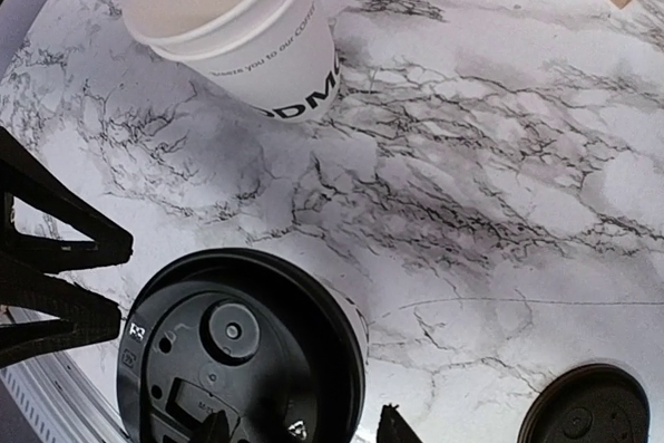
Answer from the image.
Suppose a haze effect is added that grows stronger toward the bottom of the picture; which of the black lid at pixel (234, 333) or the lidless white cup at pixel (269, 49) looks hazier? Format: JSON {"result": "the black lid"}
If y coordinates were measured upward from the bottom edge of the photo, which of the black lid or the lidless white cup would have the larger y? Format: JSON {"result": "the lidless white cup"}
